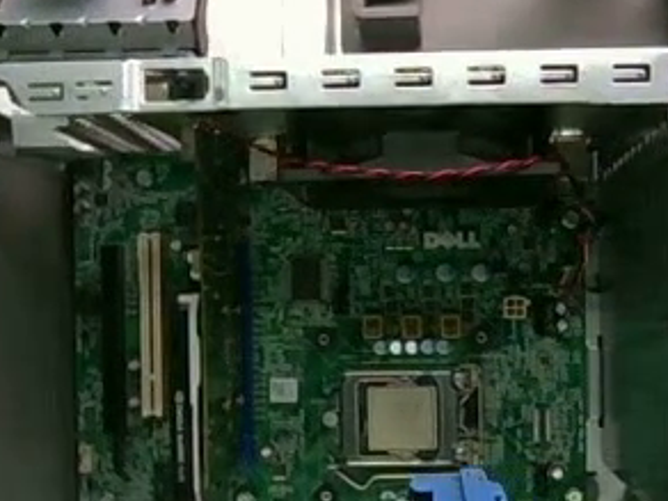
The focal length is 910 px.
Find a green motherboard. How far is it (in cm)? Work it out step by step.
Position in the image: (293, 351)
Edges: (77, 413), (585, 403)
Apparent size = √((585 − 77)² + (413 − 403)²) = 508 px
Actual size ≈ 24.2 cm
Distance = focal length × actual size / apparent size = 910 × 24.2 / 508 = 43.4 cm
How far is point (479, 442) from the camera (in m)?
0.429
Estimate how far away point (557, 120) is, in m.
0.290
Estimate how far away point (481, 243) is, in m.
0.429
